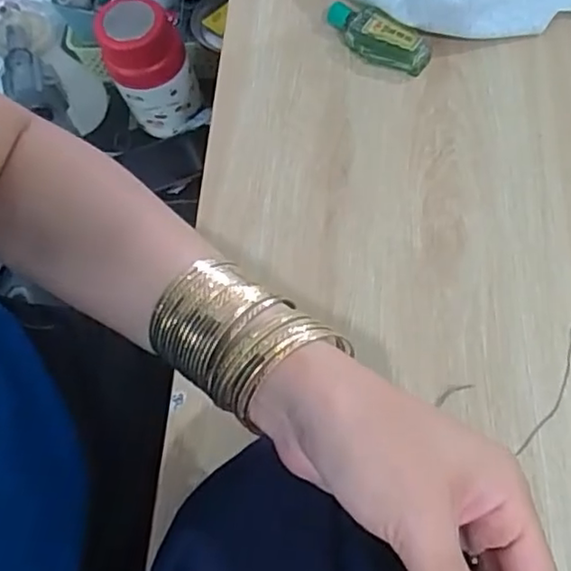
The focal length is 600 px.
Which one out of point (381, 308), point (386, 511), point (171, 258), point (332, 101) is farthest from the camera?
point (332, 101)

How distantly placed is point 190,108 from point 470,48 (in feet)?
1.570

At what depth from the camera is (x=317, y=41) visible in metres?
0.459

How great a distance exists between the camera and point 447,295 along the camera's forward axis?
372mm

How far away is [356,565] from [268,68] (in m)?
0.343

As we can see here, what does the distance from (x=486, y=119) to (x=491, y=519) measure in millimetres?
285

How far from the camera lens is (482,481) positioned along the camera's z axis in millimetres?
218

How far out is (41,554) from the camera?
374mm

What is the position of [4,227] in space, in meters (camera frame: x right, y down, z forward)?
(-0.133, -0.030, 0.307)

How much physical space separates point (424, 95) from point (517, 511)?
29.8cm

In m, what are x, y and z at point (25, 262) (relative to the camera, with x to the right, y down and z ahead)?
(-0.127, -0.014, 0.319)

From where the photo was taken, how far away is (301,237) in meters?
0.400

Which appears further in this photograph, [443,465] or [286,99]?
[286,99]

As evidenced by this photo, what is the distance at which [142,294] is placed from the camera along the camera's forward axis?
28.5cm

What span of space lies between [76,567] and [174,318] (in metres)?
0.198

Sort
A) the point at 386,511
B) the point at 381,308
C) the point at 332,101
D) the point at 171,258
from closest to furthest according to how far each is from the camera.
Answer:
the point at 386,511 < the point at 171,258 < the point at 381,308 < the point at 332,101

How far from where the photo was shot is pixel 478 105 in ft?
1.342

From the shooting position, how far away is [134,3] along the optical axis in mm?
690

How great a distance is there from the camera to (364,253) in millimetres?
389

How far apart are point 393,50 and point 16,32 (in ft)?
1.690

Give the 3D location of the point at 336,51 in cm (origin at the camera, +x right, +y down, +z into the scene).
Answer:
(4.1, -18.5, 45.0)

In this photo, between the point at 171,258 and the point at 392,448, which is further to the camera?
the point at 171,258

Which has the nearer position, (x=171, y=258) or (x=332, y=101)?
(x=171, y=258)
